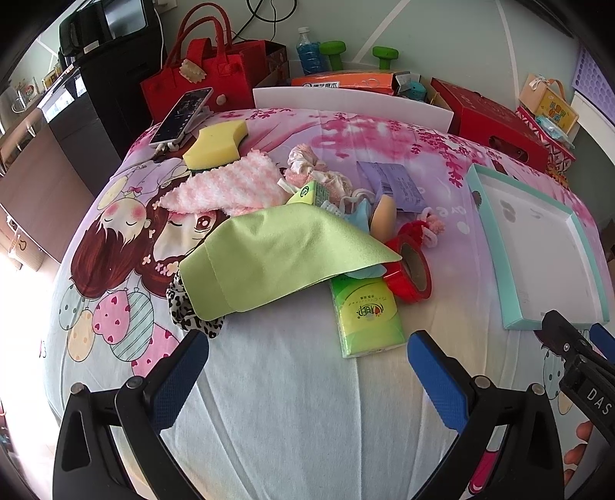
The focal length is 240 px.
The distance from the camera to the spot at (281, 216) is 6.4 in.
Looking at the spot at (500, 286) and the spot at (226, 442), what sits nearer the lens is the spot at (226, 442).
The spot at (195, 278) is at a depth of 6.2 in.
Depth-wise, of the spot at (159, 232) and the spot at (321, 342), the nearer is the spot at (321, 342).
Relative to the camera, the spot at (230, 249) sits at a depth of 6.7 in.
The spot at (281, 216) lies at a distance from the spot at (500, 286) of about 9.1 in.
